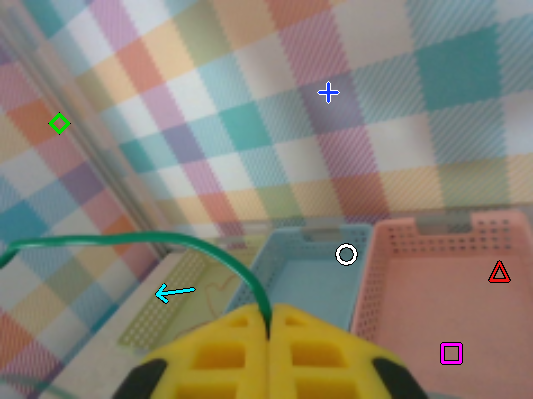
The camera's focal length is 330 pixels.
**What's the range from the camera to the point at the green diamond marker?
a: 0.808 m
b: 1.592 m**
a: 0.808 m

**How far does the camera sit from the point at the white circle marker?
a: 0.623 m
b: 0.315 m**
a: 0.623 m

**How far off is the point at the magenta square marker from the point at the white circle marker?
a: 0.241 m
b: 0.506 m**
a: 0.241 m

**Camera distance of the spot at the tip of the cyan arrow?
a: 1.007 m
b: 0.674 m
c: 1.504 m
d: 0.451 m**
b: 0.674 m

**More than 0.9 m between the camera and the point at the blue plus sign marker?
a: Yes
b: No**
b: No

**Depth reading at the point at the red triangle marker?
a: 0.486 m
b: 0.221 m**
a: 0.486 m

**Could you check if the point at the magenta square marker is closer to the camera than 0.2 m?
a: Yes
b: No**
b: No

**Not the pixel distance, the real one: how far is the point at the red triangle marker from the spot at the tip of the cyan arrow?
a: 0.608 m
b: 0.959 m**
a: 0.608 m

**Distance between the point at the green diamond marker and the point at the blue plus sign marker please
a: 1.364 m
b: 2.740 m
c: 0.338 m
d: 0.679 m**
d: 0.679 m

